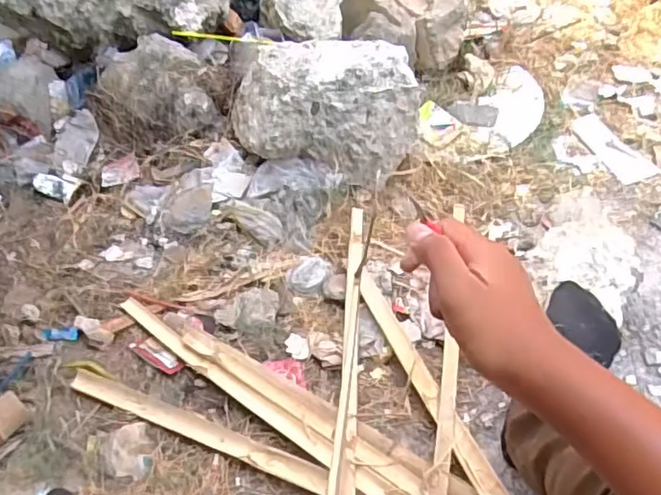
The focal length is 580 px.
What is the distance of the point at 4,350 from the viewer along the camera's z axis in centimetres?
85.7

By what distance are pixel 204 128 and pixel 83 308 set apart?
1.403 feet

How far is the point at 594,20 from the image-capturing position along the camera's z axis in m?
1.381

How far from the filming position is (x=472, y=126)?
46.85 inches

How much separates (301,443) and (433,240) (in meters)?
0.493

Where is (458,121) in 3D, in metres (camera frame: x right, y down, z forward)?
(0.260, -0.255, 1.179)

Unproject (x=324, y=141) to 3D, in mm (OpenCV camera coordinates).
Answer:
(-11, -187, 1028)

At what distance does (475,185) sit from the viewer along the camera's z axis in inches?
42.92

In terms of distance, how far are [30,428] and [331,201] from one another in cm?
58.0

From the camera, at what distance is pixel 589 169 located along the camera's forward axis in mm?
1115

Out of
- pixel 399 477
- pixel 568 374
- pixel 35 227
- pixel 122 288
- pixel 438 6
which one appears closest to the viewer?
pixel 568 374

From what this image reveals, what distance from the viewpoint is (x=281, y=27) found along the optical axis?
1284mm

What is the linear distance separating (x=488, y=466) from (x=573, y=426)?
0.463 metres

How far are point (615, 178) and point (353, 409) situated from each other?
0.685 metres

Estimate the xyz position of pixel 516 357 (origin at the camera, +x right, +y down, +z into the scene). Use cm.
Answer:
(10.5, 6.2, 32.8)

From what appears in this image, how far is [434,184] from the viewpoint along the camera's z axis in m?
1.101

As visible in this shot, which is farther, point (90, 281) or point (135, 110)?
point (135, 110)

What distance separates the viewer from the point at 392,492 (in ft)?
2.347

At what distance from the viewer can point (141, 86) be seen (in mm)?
1133

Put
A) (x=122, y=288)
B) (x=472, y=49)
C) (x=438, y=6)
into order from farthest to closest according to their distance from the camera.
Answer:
(x=472, y=49) → (x=438, y=6) → (x=122, y=288)

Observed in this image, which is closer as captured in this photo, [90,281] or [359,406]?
[359,406]

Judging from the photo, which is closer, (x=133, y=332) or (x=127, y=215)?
(x=133, y=332)

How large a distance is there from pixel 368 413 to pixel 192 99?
673 mm
